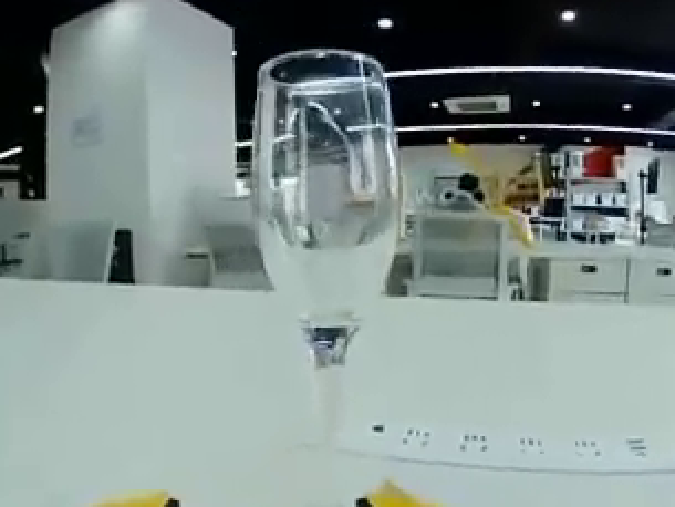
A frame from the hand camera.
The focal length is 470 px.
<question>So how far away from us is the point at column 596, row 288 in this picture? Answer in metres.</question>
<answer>1.721 m.</answer>
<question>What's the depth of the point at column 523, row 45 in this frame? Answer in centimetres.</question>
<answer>397.0 cm.</answer>
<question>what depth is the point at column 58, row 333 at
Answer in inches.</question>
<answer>22.9 in.</answer>
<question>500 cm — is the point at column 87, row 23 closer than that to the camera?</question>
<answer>Yes.</answer>
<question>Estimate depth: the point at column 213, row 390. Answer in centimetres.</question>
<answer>41.4 cm.</answer>
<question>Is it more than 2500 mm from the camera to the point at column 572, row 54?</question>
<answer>Yes.</answer>
